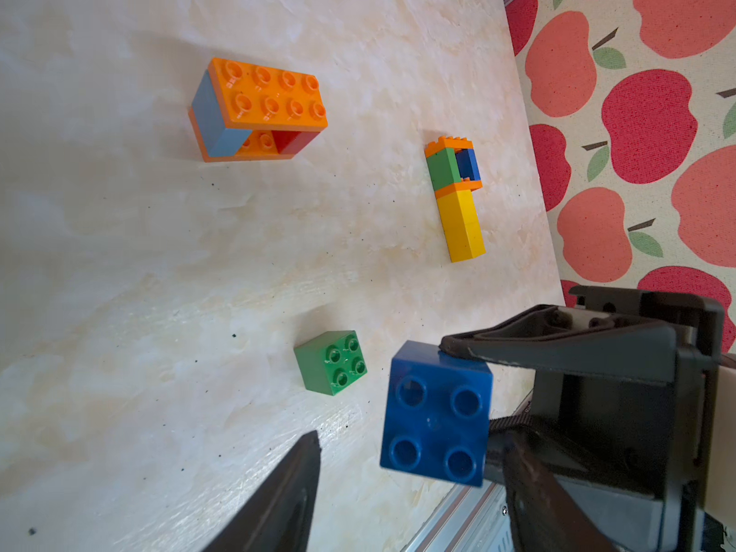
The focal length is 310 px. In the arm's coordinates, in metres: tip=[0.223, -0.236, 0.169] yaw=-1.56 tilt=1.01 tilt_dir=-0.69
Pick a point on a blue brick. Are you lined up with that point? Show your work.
Blue brick: pixel (437, 415)
Where the gripper would land if lowered vertically: (411, 444)
Offset right in the image: about 0.001 m
Offset up in the image: about 0.009 m
Image right, in the arm's axes = (cos(yaw), sin(yaw)) = (cos(-1.56), sin(-1.56)) = (0.011, -1.000)
Image up, in the arm's axes = (-sin(yaw), cos(yaw)) = (1.000, 0.011)
Move = offset right * image right + offset up * image up = 0.001 * (0.011, -1.000) + 0.009 * (1.000, 0.011) = (0.009, -0.001) m
Goal = tip + move = (0.223, -0.236) + (0.009, -0.001) = (0.232, -0.237) m
Distance to move = sqrt(0.009^2 + (-0.001)^2) = 0.009 m
Lined up (within 0.02 m)? 0.009 < 0.02, so yes
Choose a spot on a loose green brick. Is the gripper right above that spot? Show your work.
Loose green brick: pixel (332, 362)
Where the gripper would land if lowered vertically: (411, 444)
Offset right in the image: about 0.042 m (measured parallel to the ground, though from here the point appears left of the landing spot)
Offset up in the image: about 0.019 m
Image right, in the arm's axes = (cos(yaw), sin(yaw)) = (cos(-1.56), sin(-1.56)) = (0.011, -1.000)
Image up, in the arm's axes = (-sin(yaw), cos(yaw)) = (1.000, 0.011)
Move = offset right * image right + offset up * image up = 0.042 * (0.011, -1.000) + 0.019 * (1.000, 0.011) = (0.019, -0.042) m
Goal = tip + move = (0.223, -0.236) + (0.019, -0.042) = (0.242, -0.278) m
Distance to move = sqrt(0.019^2 + (-0.042)^2) = 0.046 m
Lined up (within 0.02 m)? 0.046 >= 0.02, so no
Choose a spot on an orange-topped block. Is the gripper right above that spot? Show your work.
Orange-topped block: pixel (257, 107)
Where the gripper would land if lowered vertically: (411, 444)
Offset right in the image: about -0.026 m
Offset up in the image: about 0.153 m
Image right, in the arm's axes = (cos(yaw), sin(yaw)) = (cos(-1.56), sin(-1.56)) = (0.011, -1.000)
Image up, in the arm's axes = (-sin(yaw), cos(yaw)) = (1.000, 0.011)
Move = offset right * image right + offset up * image up = -0.026 * (0.011, -1.000) + 0.153 * (1.000, 0.011) = (0.153, 0.028) m
Goal = tip + move = (0.223, -0.236) + (0.153, 0.028) = (0.376, -0.208) m
Distance to move = sqrt(0.153^2 + 0.028^2) = 0.156 m
Lined up (within 0.02 m)? 0.156 >= 0.02, so no
